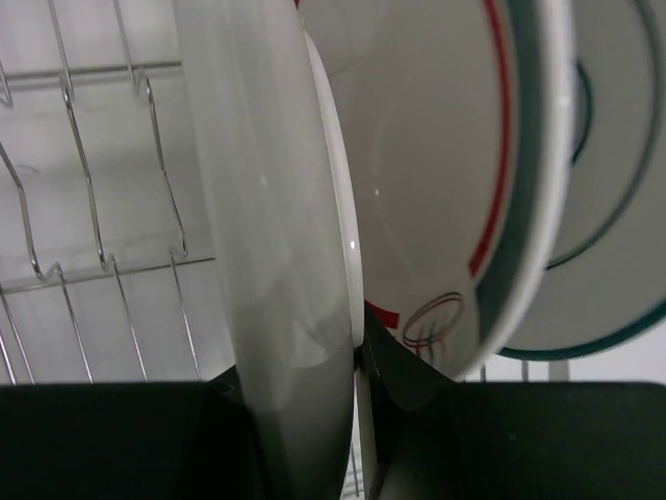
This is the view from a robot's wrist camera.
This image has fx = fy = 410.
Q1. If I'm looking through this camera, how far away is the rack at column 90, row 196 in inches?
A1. 9.6 inches.

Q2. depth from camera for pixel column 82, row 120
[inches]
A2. 9.4 inches.

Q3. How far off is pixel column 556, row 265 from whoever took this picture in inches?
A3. 6.1 inches.

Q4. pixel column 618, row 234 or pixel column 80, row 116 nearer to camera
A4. Pixel column 618, row 234.

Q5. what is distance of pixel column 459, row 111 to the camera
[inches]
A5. 5.0 inches.

